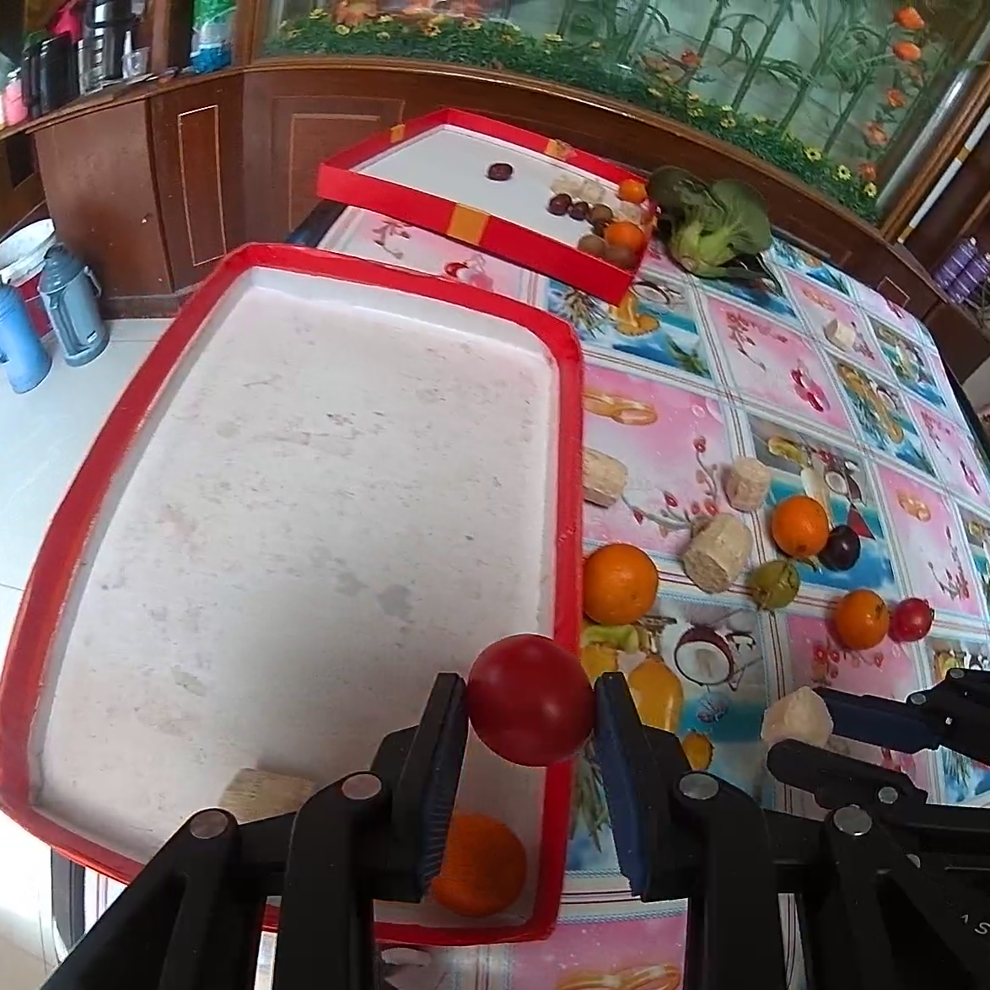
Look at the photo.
Would the NumPy slice img[:, :img.shape[1] // 2] include the beige chunk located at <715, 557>?
No.
If the image were flipped top-to-bottom, would the beige chunk lie to the left or right of the red tomato located at <528, 691>?
Right.
Dragging both straight at the camera, does the red tomato located at <528, 691> reach it before the orange located at <617, 576>?
Yes.
